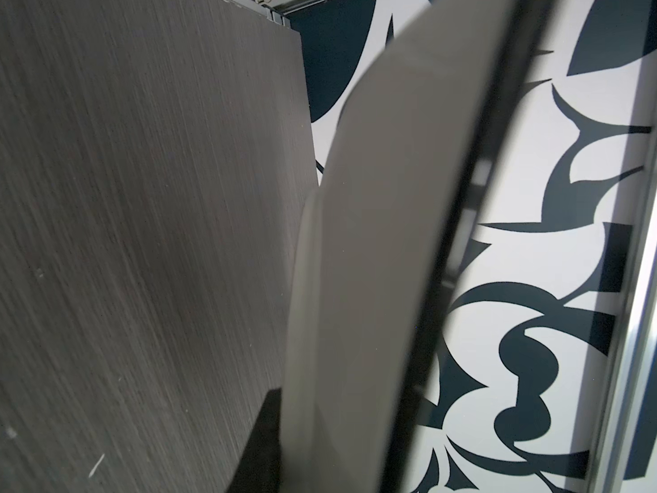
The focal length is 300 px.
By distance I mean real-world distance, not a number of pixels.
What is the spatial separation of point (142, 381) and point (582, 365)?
0.588 m

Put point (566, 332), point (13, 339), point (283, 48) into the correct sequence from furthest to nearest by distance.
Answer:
point (566, 332)
point (283, 48)
point (13, 339)

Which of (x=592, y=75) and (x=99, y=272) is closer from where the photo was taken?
(x=99, y=272)

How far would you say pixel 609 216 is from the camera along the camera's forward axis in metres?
0.406

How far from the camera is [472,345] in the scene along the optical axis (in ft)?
1.747

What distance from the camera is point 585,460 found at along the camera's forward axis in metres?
0.550

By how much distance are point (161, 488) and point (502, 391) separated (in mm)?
545

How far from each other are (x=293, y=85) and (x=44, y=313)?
13.48 inches

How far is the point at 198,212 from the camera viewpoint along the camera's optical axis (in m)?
0.222

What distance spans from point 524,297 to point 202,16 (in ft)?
1.708

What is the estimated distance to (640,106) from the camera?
357 millimetres

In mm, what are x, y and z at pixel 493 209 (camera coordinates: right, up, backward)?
(228, 50, -442)

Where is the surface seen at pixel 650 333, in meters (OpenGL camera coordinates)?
(0.400, -0.101, -0.418)

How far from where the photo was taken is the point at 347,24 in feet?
1.312

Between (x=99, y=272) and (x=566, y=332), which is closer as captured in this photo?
(x=99, y=272)

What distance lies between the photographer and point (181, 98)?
20.3 centimetres

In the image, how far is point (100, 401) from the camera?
0.152 m

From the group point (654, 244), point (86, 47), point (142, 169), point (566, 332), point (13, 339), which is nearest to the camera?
point (13, 339)

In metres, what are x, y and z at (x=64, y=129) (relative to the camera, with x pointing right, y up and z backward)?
(-0.130, 0.054, -0.134)

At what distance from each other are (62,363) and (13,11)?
14.9 centimetres

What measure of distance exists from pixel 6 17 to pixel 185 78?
0.335 ft

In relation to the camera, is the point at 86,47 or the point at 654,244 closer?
the point at 86,47

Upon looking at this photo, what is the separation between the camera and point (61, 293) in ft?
0.440
